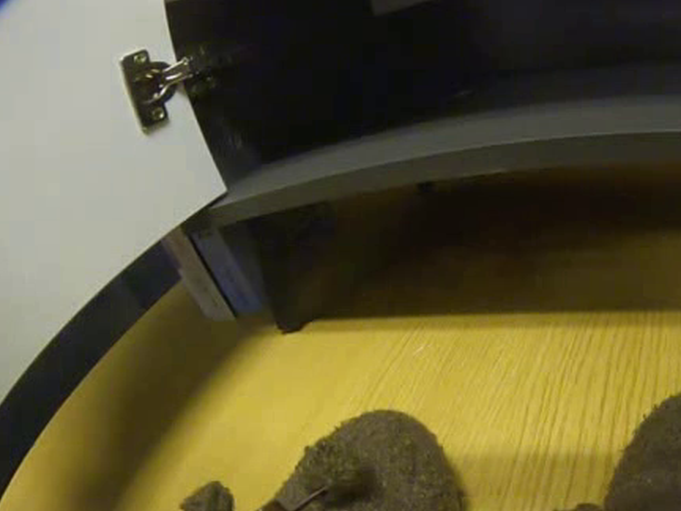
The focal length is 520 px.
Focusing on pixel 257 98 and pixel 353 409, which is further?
pixel 257 98

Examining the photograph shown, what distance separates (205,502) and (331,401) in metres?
0.140

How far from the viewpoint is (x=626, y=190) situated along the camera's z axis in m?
0.383

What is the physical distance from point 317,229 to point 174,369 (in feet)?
0.627

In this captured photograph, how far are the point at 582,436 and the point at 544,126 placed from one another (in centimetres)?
15.9

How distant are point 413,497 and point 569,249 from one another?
0.242 m

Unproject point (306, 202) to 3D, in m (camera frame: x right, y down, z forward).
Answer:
(-0.020, -0.032, 0.277)

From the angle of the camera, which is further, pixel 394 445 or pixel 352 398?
pixel 352 398

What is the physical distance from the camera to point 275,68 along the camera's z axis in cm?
38.2

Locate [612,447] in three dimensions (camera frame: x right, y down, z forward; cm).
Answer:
(10.8, 8.9, 16.9)

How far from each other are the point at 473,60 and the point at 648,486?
495mm

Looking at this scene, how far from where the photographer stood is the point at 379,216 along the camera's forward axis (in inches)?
20.66

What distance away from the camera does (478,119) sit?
26.8 cm

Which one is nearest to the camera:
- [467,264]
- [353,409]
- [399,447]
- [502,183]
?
[399,447]

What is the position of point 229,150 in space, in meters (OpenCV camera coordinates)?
(-0.087, -0.085, 0.353)

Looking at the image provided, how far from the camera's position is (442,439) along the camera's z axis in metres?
0.222

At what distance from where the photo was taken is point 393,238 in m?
0.468

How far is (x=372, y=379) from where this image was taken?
29.1cm

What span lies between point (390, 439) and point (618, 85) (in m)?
0.264

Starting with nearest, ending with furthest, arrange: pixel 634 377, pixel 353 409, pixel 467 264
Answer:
1. pixel 634 377
2. pixel 353 409
3. pixel 467 264

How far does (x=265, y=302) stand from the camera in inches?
17.69

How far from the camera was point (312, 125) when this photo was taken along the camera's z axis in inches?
16.44

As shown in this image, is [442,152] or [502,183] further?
[502,183]
